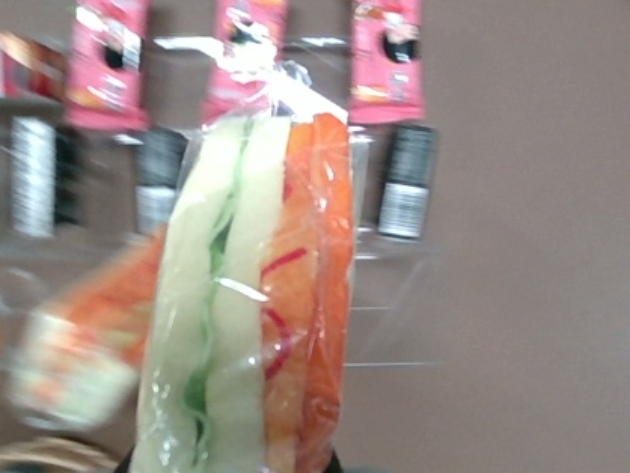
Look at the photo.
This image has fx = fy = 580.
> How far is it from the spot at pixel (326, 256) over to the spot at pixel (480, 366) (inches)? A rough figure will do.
About 18 in, straight-line.
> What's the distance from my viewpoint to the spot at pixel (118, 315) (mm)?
Looks like 282 mm.
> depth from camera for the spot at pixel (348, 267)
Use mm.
I'd say 135 mm.
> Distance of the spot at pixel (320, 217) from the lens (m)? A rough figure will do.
It's roughly 0.13 m from the lens.
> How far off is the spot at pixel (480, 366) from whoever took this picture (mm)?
545 mm from the camera.
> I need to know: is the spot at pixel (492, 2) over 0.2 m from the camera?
yes
